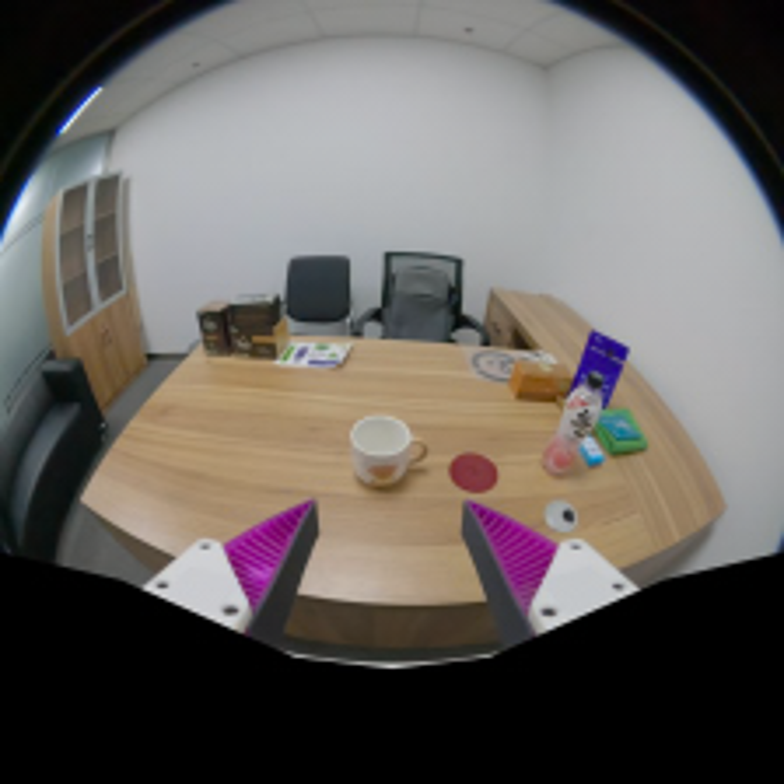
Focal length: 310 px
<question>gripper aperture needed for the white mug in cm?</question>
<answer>11.1 cm</answer>
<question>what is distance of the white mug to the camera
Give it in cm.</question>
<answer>42.9 cm</answer>
